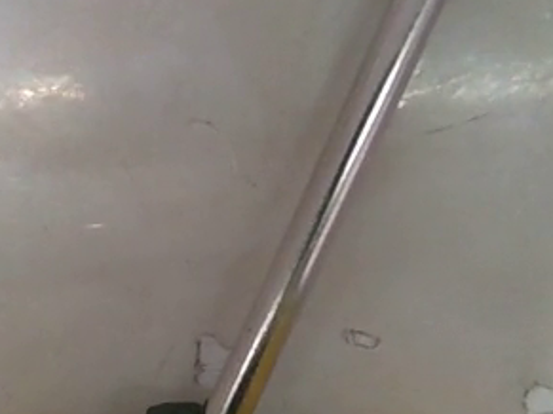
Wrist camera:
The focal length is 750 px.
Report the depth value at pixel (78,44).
7.9 cm.

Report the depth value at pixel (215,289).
8.5 cm.

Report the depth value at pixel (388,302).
8.7 cm.

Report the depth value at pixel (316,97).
8.3 cm.

